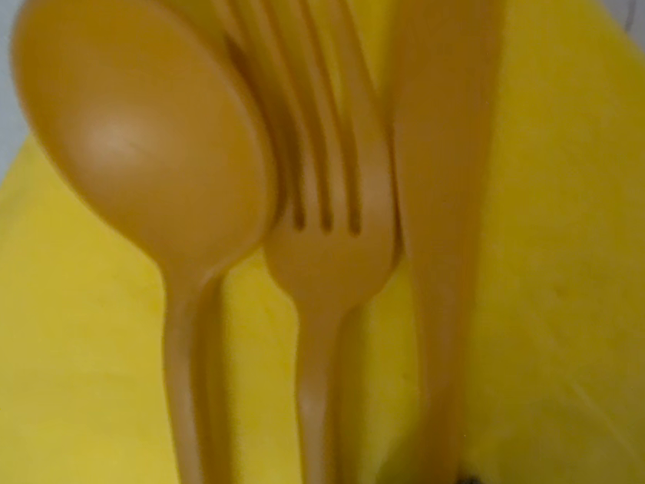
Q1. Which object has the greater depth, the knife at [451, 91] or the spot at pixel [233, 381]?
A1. the spot at pixel [233, 381]

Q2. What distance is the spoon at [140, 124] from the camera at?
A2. 8.2 centimeters

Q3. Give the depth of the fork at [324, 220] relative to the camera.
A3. 8.2 centimeters

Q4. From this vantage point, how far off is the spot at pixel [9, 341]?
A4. 12.3 centimeters

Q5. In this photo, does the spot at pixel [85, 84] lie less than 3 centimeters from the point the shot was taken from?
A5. no

